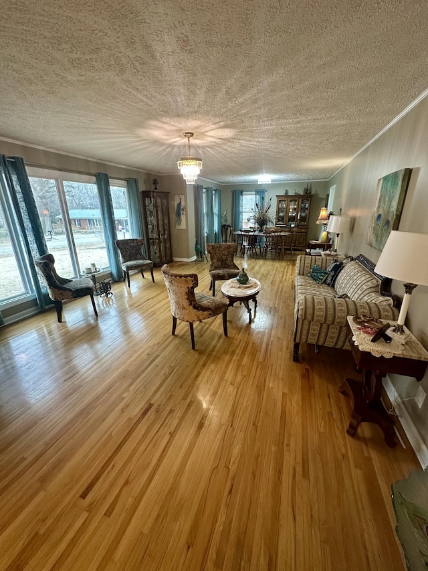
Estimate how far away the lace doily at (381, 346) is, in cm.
144.5
